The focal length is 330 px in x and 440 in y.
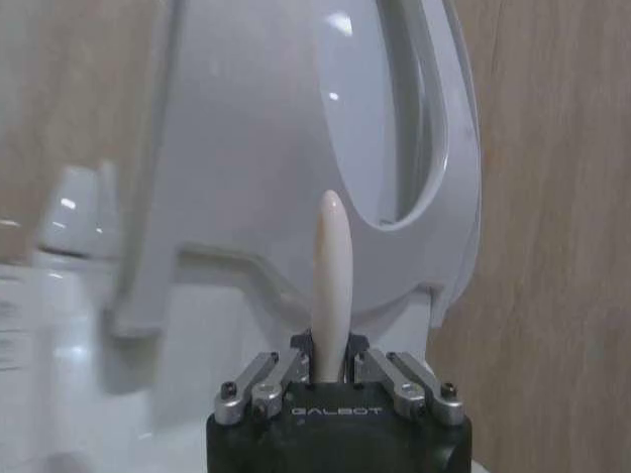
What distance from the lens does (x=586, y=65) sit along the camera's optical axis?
0.579 meters

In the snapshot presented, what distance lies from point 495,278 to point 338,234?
0.580 metres

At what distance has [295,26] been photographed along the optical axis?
216 mm

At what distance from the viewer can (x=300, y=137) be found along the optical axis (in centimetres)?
22.2

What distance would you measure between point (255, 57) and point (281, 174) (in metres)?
0.055

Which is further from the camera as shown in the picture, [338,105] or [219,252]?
[338,105]

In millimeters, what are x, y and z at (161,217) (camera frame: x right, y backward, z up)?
(-86, -181, 8)

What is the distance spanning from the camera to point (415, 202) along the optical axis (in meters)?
0.369

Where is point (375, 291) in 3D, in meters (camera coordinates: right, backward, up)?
(0.057, -0.319, -0.041)

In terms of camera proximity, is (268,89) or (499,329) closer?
(268,89)

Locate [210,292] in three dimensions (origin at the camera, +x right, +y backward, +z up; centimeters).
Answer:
(-7.0, -21.7, -2.8)

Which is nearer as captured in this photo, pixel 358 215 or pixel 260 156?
pixel 260 156

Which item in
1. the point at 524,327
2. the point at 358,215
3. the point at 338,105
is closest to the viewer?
the point at 358,215

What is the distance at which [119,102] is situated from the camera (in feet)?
1.401

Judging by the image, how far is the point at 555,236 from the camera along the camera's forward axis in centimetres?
57.3

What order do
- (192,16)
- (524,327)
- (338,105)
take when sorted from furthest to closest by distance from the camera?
(524,327), (338,105), (192,16)

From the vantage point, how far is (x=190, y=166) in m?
0.182

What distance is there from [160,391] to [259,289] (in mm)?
82

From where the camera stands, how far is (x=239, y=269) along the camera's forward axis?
230mm

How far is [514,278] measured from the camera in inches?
24.03

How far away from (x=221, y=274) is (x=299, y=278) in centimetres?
6.2

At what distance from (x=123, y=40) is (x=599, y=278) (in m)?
0.756

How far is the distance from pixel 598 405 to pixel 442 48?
1.580 feet
